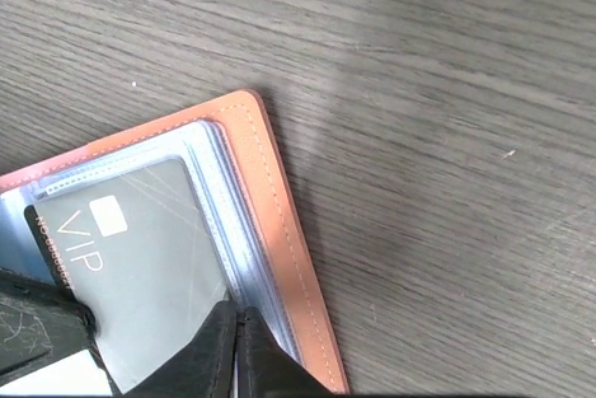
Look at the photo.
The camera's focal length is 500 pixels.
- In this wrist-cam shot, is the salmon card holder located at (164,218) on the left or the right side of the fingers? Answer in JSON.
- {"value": "left"}
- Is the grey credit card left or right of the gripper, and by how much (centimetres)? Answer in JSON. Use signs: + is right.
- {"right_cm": -3.4}
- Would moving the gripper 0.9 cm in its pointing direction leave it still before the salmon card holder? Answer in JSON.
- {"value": true}
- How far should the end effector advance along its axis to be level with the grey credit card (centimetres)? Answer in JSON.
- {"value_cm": 1.9}
